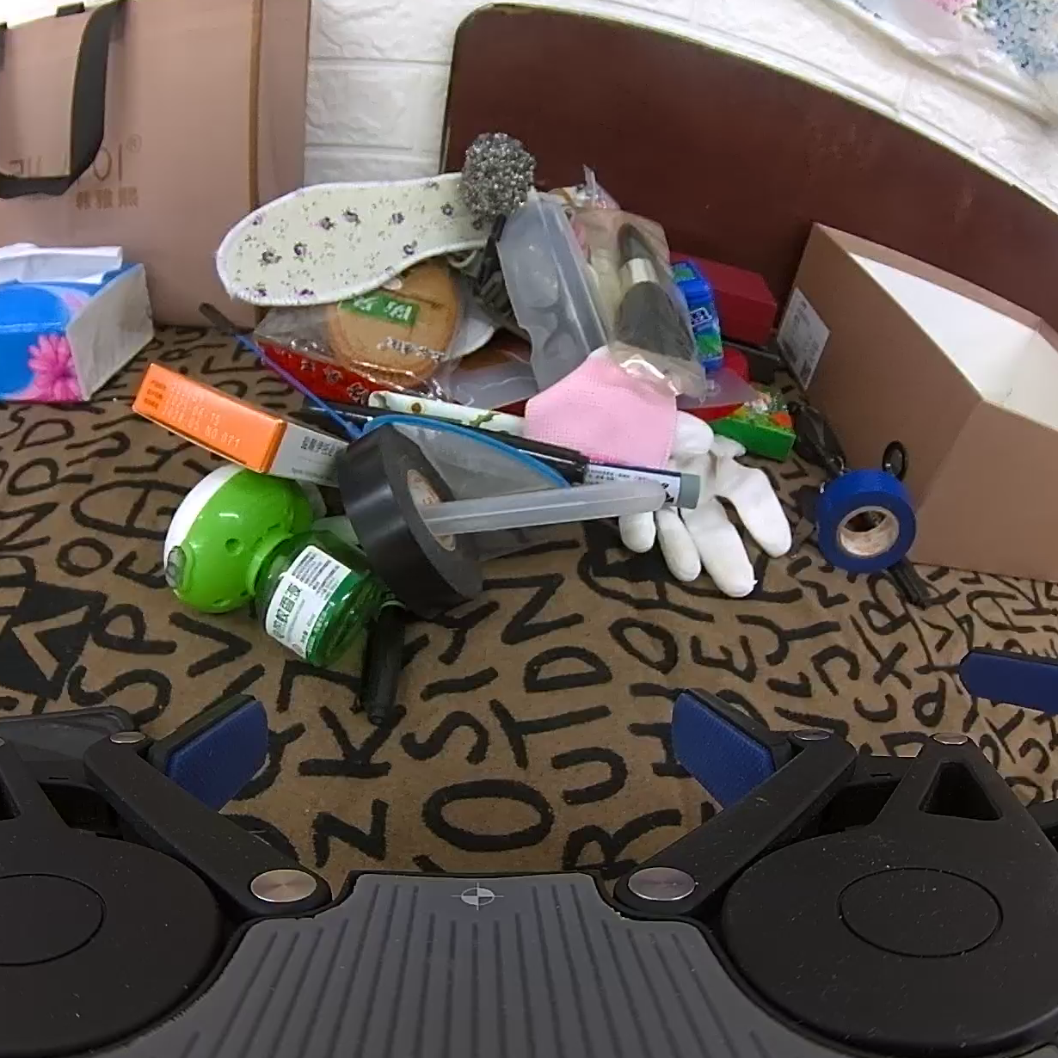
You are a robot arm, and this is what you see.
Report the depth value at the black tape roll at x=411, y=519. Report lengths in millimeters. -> 224 mm
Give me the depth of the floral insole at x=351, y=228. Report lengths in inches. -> 13.0 in
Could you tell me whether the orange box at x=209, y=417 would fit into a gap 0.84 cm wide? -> No
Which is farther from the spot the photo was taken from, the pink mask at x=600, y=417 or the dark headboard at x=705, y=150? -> The dark headboard
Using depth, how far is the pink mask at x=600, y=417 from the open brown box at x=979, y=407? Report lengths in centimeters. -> 20.2 cm
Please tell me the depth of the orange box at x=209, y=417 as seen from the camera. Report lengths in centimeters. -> 20.7 cm
